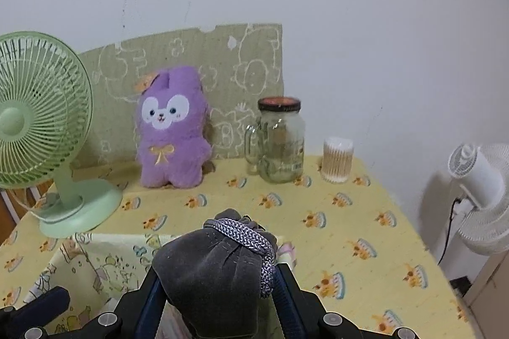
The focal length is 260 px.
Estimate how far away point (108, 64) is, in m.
0.436
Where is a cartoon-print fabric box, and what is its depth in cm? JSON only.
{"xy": [96, 268], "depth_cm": 22.5}
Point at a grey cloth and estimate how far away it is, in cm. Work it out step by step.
Location: (208, 275)
Opposite edges: (161, 281), (260, 288)
Size in pixels = sqrt((260 - 161)**2 + (288 - 281)**2) = 99 px
Actual size ~ 4.1 cm
Distance = focal length * actual size / size in pixels = 260 * 4.1 / 99 = 10.8 cm
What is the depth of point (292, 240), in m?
0.322
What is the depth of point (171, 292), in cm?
10.0
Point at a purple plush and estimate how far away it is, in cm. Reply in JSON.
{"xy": [174, 150], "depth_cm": 42.4}
